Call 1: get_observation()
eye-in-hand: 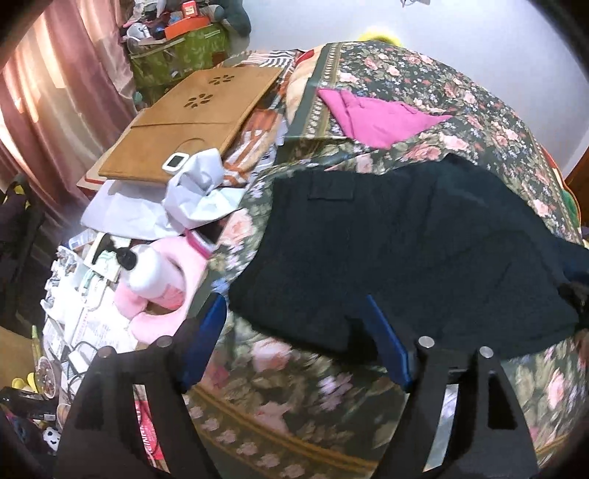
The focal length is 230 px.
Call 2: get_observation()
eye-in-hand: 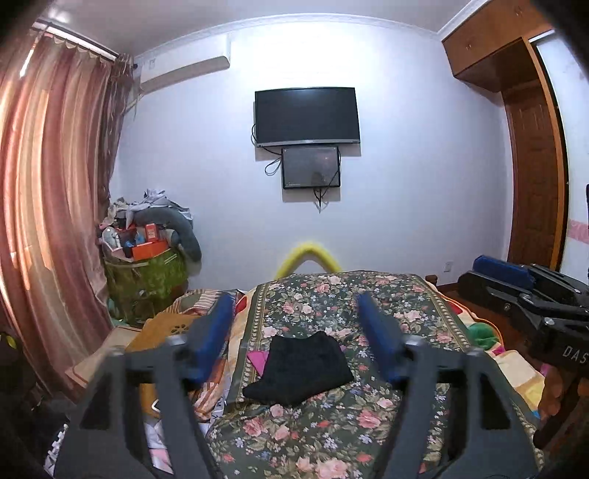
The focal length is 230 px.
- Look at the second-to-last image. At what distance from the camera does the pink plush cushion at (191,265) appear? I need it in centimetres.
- In camera coordinates, the pink plush cushion at (191,265) has a depth of 32.0 cm.
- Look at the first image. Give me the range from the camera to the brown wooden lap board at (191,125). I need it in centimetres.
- Seen from the camera, the brown wooden lap board at (191,125) lies at a depth of 40.5 cm.
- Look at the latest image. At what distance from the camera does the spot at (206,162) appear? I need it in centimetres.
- The image puts the spot at (206,162) at a depth of 154.5 cm.
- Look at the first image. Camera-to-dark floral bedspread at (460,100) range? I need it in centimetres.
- The distance from the camera to the dark floral bedspread at (460,100) comes out to 44.2 cm.
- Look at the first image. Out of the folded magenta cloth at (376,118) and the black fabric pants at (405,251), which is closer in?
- Of the two, the folded magenta cloth at (376,118) and the black fabric pants at (405,251), the one nearest the camera is the black fabric pants.
